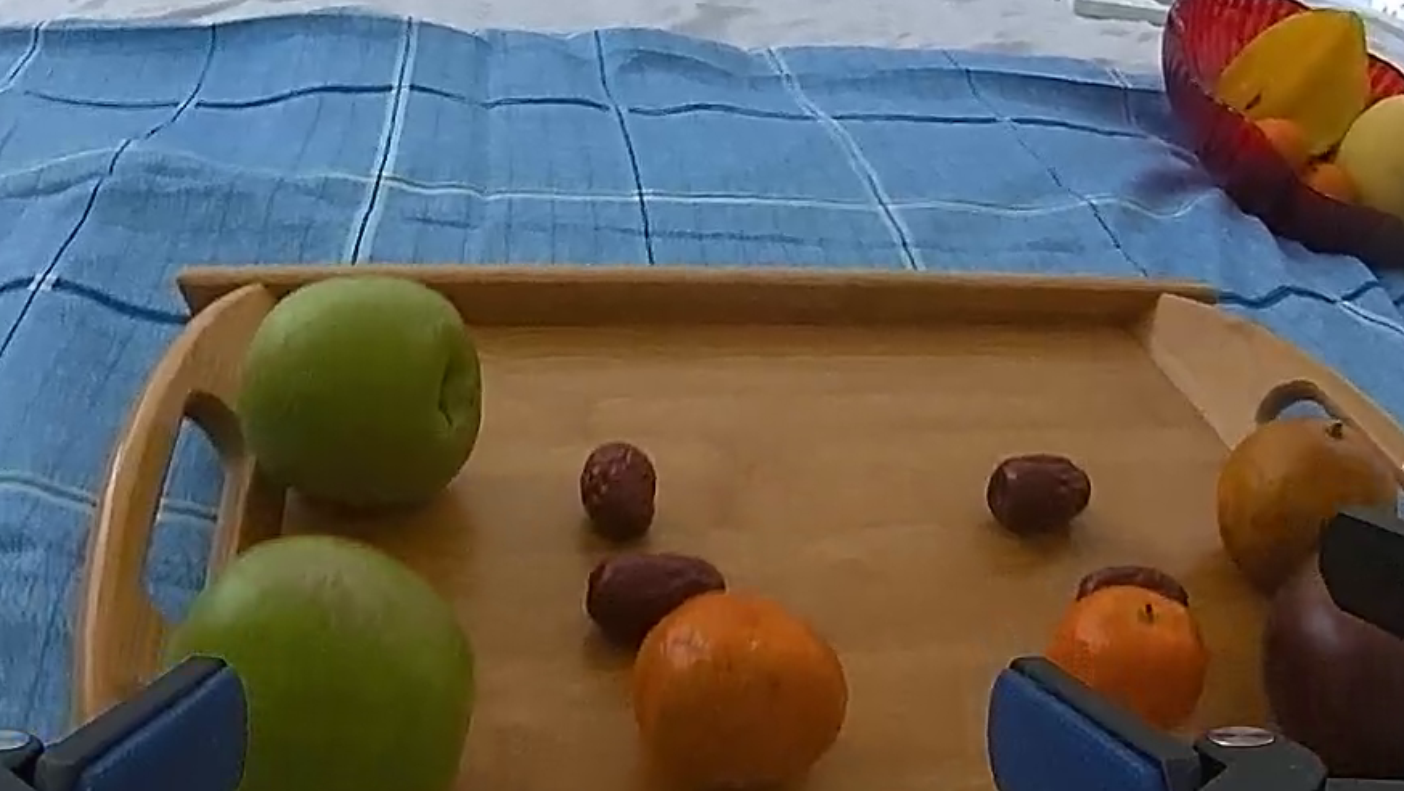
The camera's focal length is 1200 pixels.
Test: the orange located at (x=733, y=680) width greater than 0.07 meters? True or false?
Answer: false
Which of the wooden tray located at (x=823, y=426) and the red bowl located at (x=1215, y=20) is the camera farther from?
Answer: The red bowl lies farther out.
